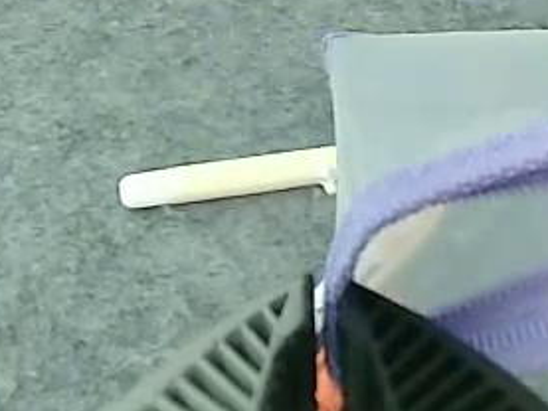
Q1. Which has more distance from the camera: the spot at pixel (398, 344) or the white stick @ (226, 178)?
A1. The farther one is the white stick @ (226, 178).

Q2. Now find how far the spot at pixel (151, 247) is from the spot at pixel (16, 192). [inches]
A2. It's about 2 inches.

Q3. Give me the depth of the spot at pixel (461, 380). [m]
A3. About 0.11 metres from the camera.

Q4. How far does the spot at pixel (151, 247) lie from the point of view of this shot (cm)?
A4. It's about 28 centimetres away.

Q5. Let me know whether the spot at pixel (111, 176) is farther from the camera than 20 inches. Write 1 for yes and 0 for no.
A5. 0

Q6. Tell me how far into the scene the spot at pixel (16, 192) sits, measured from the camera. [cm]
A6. 29 centimetres, roughly.

